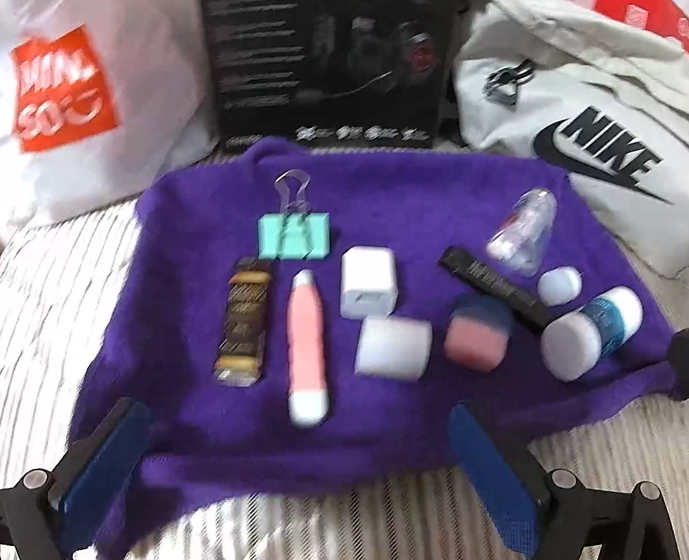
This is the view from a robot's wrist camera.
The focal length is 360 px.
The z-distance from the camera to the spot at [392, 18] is 24 centimetres.
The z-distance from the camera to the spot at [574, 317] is 17 centimetres.
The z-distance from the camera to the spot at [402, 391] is 18 centimetres.
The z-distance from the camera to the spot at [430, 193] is 27 centimetres.
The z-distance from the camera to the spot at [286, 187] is 22 centimetres.
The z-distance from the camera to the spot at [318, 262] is 23 centimetres.
